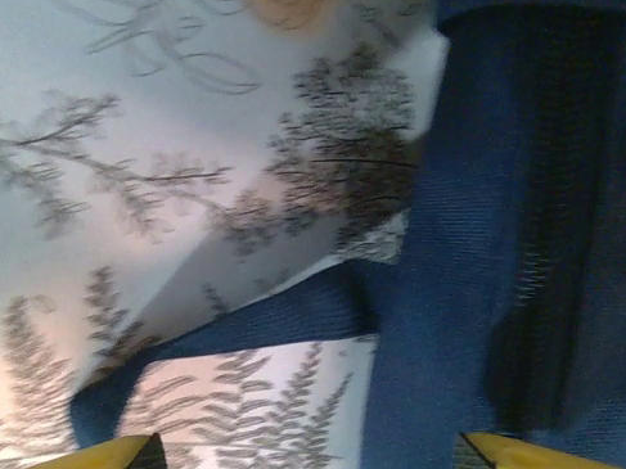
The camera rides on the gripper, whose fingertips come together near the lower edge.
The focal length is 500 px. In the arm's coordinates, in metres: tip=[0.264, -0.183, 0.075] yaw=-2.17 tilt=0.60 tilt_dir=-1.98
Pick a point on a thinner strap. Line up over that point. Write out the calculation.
Thinner strap: pixel (247, 332)
Spot straight below the gripper: (190, 338)
Gap right in the picture ≈ 0.017 m
Gap up in the picture ≈ -0.002 m
Picture right, in the arm's axes = (cos(yaw), sin(yaw)) = (cos(-2.17), sin(-2.17)) = (-0.564, -0.826)
Picture up, in the arm's axes = (-sin(yaw), cos(yaw)) = (0.826, -0.564)
Move = gap right · picture right + gap up · picture up = 0.017 · (-0.564, -0.826) + (-0.002) · (0.826, -0.564) = (-0.011, -0.013) m
Goal = tip + move = (0.264, -0.183) + (-0.011, -0.013) = (0.253, -0.196) m
Length of the move = √((-0.011)² + (-0.013)²) = 0.017 m
Lined up before the move (within 0.02 m)? 0.017 < 0.02, so yes
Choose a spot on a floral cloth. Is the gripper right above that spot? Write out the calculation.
Floral cloth: pixel (41, 158)
Spot straight below the gripper: (190, 338)
Gap right in the picture ≈ -0.029 m
Gap up in the picture ≈ 0.052 m
Picture right, in the arm's axes = (cos(yaw), sin(yaw)) = (cos(-2.17), sin(-2.17)) = (-0.564, -0.826)
Picture up, in the arm's axes = (-sin(yaw), cos(yaw)) = (0.826, -0.564)
Move = gap right · picture right + gap up · picture up = -0.029 · (-0.564, -0.826) + 0.052 · (0.826, -0.564) = (0.059, -0.005) m
Goal = tip + move = (0.264, -0.183) + (0.059, -0.005) = (0.323, -0.188) m
Length of the move = √(0.059² + (-0.005)²) = 0.059 m
Lined up (within 0.02 m)? 0.059 ≥ 0.02, so no
